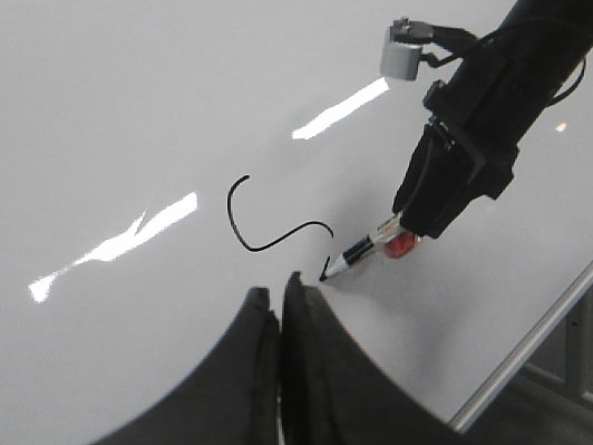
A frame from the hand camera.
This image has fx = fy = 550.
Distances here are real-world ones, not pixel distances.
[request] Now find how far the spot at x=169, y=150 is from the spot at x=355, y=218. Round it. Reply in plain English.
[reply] About 0.17 m.
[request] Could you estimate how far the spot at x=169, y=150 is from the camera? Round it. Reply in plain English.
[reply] About 0.43 m.
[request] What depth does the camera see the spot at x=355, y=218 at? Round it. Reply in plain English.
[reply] Approximately 0.49 m.
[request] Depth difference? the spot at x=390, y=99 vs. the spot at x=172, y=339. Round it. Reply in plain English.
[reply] Around 0.13 m, I think.
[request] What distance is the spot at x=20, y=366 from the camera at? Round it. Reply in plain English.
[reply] 0.36 m from the camera.
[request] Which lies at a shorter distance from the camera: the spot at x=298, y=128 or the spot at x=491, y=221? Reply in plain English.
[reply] Looks like the spot at x=298, y=128.
